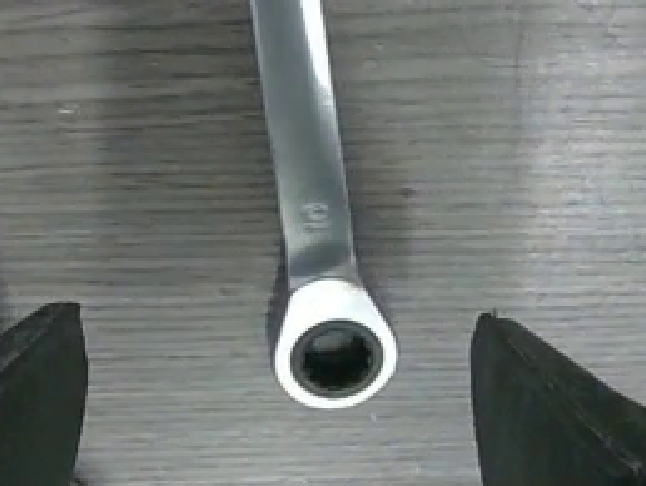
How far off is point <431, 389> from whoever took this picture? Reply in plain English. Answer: Depth: 18.4 centimeters.
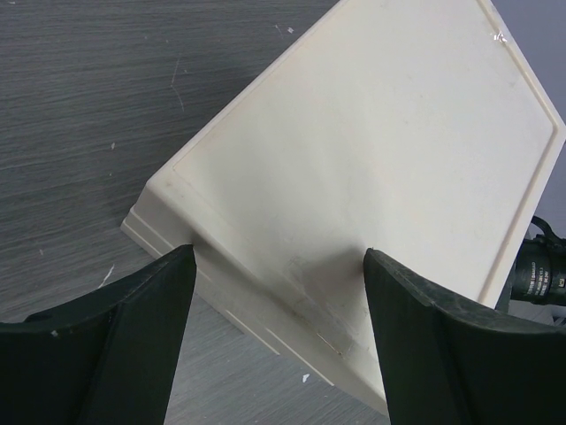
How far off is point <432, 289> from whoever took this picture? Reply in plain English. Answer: Depth: 9.7 centimeters.
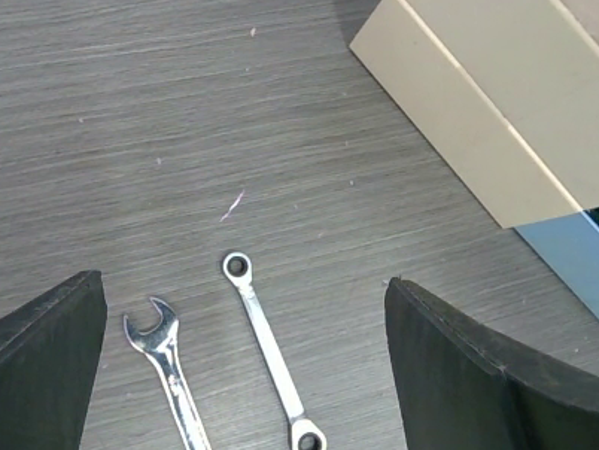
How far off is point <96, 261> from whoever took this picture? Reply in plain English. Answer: Depth: 35.3 centimeters.
